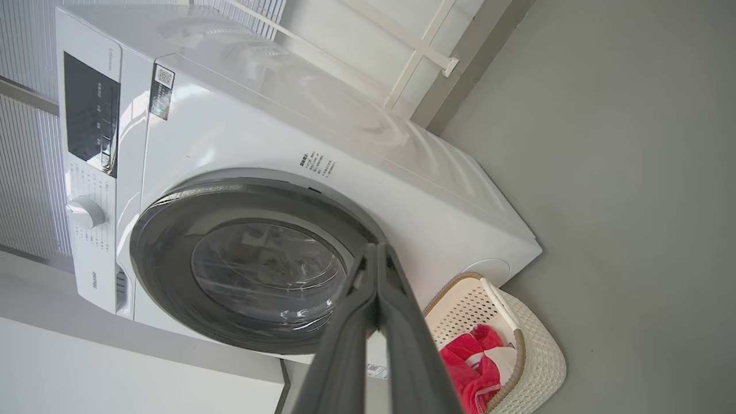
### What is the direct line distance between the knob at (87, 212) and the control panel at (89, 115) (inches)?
Just about 7 in.

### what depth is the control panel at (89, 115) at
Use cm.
Approximately 37 cm.

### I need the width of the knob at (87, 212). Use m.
0.05 m or so.

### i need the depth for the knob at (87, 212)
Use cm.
Somewhere near 44 cm.

